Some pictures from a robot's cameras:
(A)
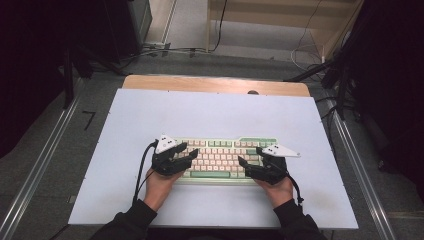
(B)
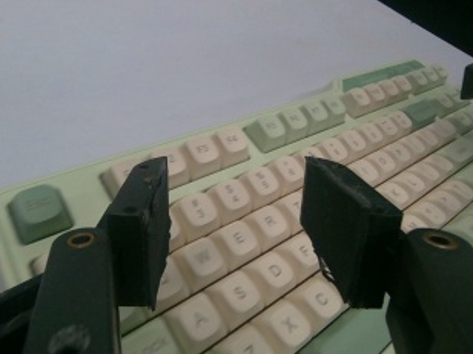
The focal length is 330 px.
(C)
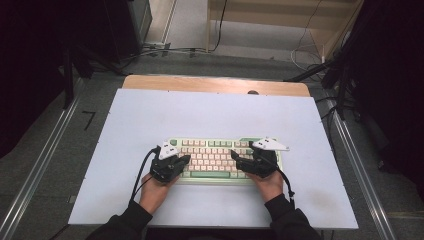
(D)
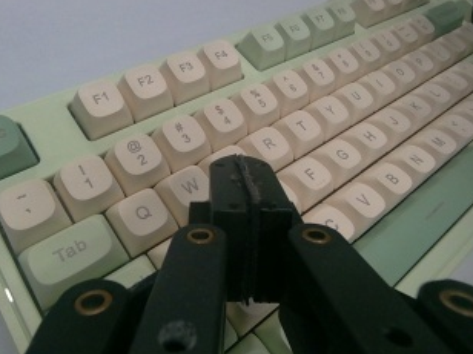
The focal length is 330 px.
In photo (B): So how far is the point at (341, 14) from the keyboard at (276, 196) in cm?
37.8 cm
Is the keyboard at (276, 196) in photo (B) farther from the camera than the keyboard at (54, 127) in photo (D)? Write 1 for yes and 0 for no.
1
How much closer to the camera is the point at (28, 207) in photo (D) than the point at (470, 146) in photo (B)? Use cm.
15.7 cm
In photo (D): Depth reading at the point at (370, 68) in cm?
17.6 cm
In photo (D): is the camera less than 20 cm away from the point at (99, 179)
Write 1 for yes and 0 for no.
1
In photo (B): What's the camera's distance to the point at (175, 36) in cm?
30.0 cm
